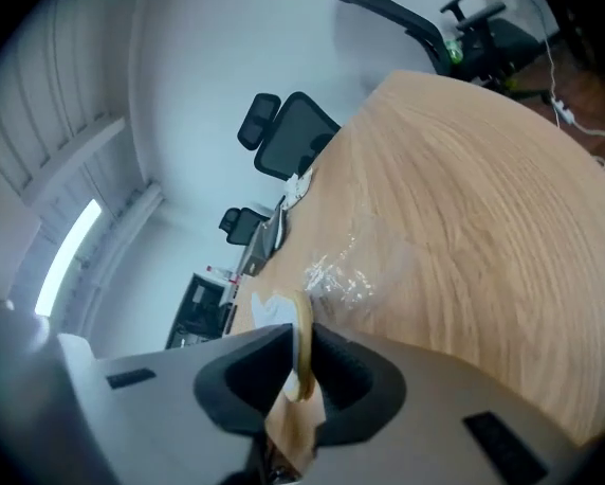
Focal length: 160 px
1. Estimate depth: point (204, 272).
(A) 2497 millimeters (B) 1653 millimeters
A
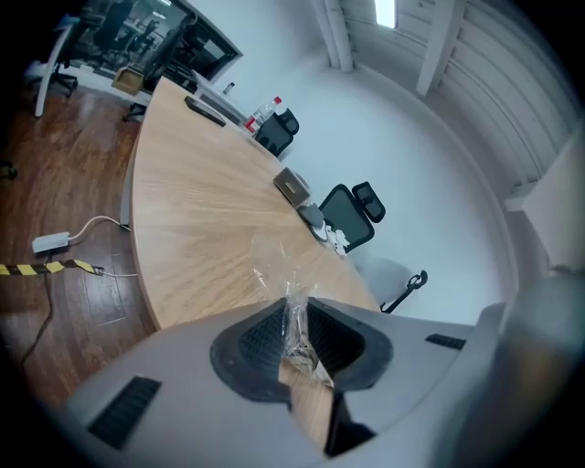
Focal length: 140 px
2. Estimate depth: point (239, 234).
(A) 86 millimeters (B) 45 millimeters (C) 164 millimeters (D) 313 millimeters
C
